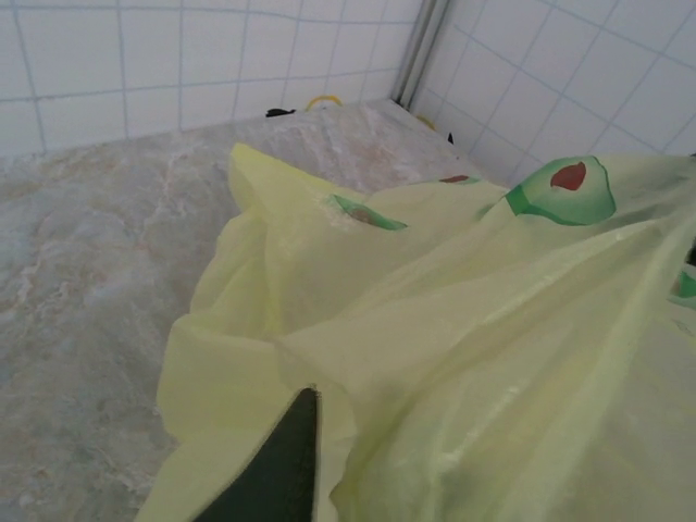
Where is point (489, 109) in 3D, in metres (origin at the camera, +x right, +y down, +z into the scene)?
(0.216, -0.232, 0.640)

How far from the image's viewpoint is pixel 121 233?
0.349 meters

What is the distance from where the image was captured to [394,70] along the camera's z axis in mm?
688

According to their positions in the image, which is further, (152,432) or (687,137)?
(687,137)

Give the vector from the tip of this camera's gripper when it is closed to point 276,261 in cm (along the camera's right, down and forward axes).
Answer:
(-3.9, -3.4, 13.2)

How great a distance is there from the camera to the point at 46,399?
0.814ft

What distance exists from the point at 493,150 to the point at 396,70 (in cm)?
20.5

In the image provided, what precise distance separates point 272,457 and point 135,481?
0.214m

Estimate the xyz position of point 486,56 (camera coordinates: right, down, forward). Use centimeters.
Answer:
(20.5, -30.2, 61.8)

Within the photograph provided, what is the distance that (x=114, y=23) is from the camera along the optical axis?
15.09 inches

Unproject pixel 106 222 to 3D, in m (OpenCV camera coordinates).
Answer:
(-0.201, -0.034, 0.353)

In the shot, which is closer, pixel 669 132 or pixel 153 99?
pixel 153 99

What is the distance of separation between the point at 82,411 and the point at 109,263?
11.9 cm

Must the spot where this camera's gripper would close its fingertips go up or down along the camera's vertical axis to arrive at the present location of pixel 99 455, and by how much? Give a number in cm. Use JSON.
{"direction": "down", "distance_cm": 7.5}

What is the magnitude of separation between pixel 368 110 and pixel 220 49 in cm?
23.9

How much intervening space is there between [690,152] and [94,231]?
0.627 m

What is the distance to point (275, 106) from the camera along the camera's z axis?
57.6 centimetres

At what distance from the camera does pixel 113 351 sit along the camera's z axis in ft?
0.915

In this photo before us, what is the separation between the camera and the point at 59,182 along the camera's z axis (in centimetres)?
37.1

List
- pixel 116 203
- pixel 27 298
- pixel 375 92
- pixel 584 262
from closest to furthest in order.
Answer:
pixel 584 262, pixel 27 298, pixel 116 203, pixel 375 92

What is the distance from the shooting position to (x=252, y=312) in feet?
0.760

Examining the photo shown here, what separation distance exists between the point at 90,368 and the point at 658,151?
2.042ft

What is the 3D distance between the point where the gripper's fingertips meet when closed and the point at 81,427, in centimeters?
22.2

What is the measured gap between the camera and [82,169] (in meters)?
0.390

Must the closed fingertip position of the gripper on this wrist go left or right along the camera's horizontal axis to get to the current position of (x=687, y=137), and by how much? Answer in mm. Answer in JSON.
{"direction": "right", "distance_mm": 390}

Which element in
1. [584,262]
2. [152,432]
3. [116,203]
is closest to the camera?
[584,262]

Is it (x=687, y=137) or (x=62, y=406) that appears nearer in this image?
(x=62, y=406)
